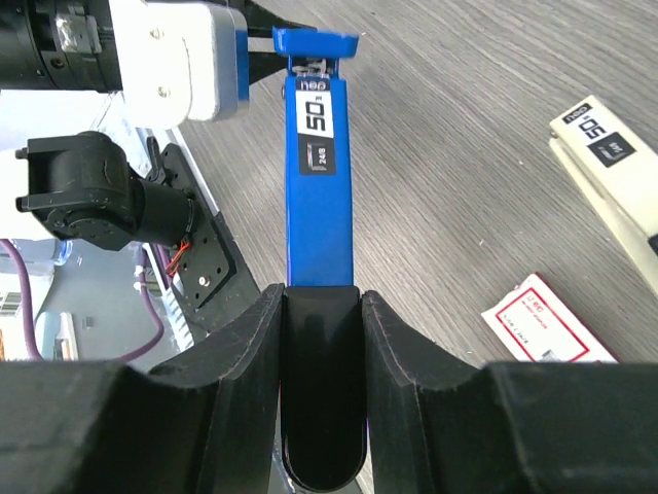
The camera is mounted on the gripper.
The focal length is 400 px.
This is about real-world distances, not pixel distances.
* **d(the point at (307, 336), the point at (323, 181)):** 5 cm
* **sensor-to-point at (605, 108) distance:** 19 cm
* **the point at (307, 336) depth (from camera):** 13 cm
* **estimated depth of the point at (323, 181):** 14 cm
* **the point at (148, 32) depth from viewpoint:** 15 cm
* **the point at (526, 253) camera range:** 24 cm
